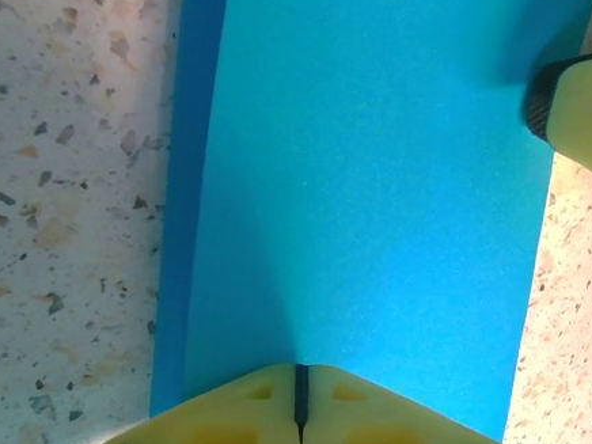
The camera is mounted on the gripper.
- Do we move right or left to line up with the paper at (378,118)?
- Right.
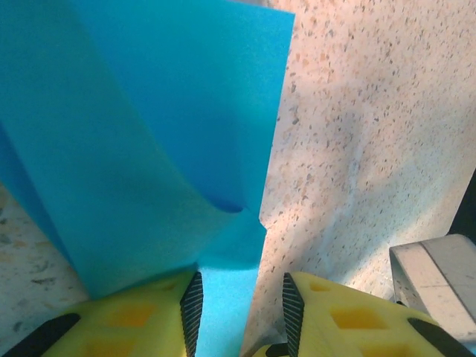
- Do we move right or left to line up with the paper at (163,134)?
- Left.
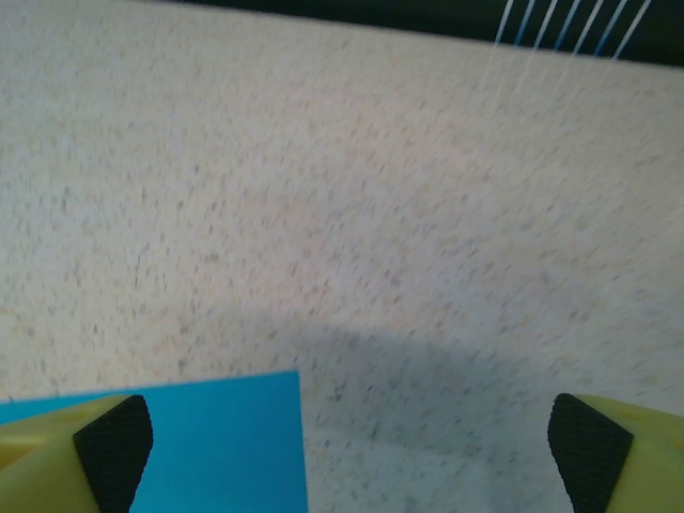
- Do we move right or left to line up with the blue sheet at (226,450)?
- Left.
